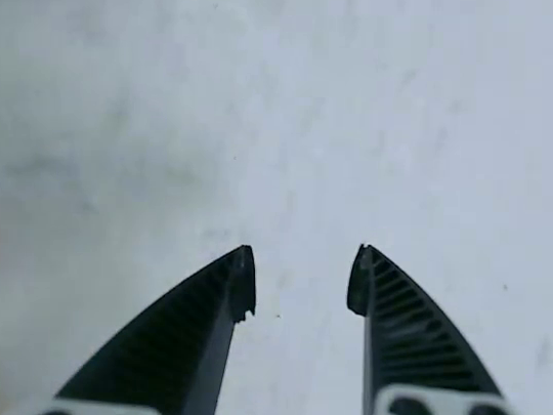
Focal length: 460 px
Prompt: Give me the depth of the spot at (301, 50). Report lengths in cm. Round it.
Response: 24 centimeters

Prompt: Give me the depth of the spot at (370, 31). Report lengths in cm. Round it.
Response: 25 centimeters

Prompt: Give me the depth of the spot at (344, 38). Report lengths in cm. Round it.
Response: 25 centimeters

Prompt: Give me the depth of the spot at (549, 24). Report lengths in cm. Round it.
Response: 30 centimeters

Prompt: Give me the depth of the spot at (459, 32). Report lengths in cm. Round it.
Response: 27 centimeters

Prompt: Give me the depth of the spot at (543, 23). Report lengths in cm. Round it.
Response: 30 centimeters

